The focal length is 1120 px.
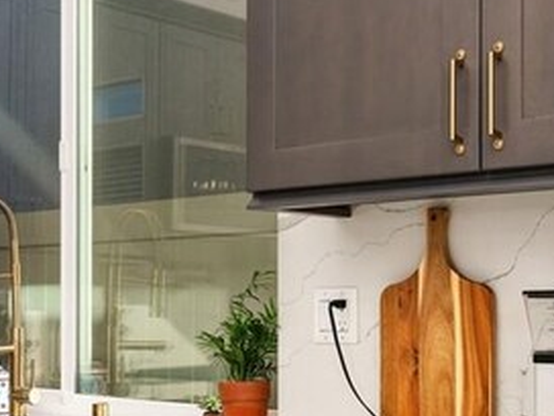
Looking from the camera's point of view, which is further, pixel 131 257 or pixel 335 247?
pixel 131 257

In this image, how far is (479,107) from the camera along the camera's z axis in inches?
67.5

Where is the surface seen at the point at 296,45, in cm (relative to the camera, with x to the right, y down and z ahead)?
(3, -28, 197)

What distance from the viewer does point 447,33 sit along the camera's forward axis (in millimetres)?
1760

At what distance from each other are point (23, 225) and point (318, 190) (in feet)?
4.88

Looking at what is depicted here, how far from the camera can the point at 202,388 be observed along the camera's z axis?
8.85 feet

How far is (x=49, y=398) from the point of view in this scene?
3018 mm

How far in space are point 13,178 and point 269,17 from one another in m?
1.47

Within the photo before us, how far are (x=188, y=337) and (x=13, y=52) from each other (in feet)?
3.61

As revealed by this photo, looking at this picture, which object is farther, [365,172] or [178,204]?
[178,204]

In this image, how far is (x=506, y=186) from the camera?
1700 mm

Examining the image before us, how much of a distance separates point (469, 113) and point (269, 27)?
46 cm

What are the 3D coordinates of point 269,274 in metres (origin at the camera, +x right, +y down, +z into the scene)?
(-0.02, 0.15, 2.56)

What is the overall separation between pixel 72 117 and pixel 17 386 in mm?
745

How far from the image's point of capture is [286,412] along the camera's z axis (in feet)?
7.72

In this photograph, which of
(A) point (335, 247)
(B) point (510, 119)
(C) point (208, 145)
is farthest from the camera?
(C) point (208, 145)

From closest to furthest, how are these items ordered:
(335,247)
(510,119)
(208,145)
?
1. (510,119)
2. (335,247)
3. (208,145)

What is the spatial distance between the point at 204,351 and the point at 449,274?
82 cm

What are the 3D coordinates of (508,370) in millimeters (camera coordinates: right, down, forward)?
(414, 291, 2006)

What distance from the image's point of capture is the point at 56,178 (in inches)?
123

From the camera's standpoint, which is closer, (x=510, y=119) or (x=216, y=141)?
(x=510, y=119)

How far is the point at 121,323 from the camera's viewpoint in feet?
9.53

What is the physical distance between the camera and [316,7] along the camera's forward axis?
194 cm
